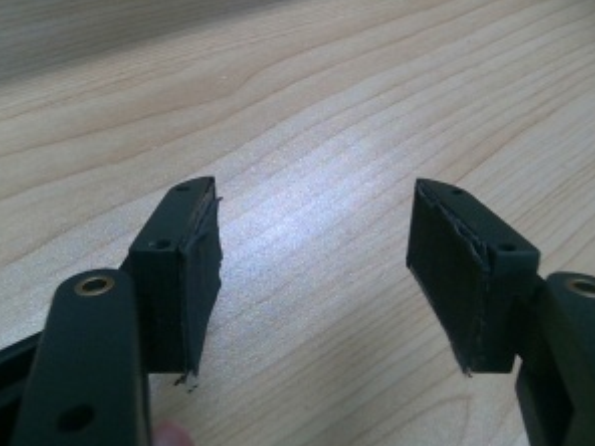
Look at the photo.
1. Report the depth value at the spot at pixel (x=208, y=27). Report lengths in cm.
16.5 centimetres
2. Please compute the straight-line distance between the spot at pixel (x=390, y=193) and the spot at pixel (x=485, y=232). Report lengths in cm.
7.1 centimetres
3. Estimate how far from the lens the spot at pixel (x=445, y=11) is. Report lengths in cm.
21.0 centimetres
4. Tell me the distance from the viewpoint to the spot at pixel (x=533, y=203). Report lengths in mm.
167 millimetres
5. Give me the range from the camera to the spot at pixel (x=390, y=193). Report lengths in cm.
15.1 centimetres
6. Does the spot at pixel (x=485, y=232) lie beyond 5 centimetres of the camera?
Yes
